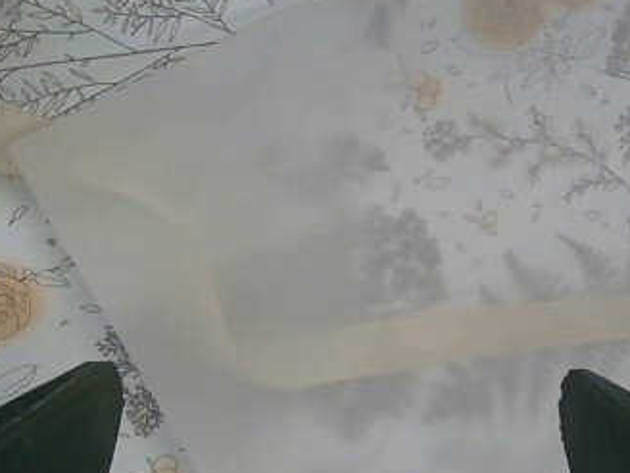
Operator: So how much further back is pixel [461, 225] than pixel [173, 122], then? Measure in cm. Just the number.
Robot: 4.9
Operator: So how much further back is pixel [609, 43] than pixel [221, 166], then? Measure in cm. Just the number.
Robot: 5.1
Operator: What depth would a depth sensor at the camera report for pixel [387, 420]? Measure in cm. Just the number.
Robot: 34.1
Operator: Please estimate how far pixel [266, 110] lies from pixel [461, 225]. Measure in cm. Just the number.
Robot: 10.3
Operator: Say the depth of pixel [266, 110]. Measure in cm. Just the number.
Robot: 30.0
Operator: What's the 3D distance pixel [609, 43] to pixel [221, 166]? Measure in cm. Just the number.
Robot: 19.0
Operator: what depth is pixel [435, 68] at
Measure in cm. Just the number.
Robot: 32.2
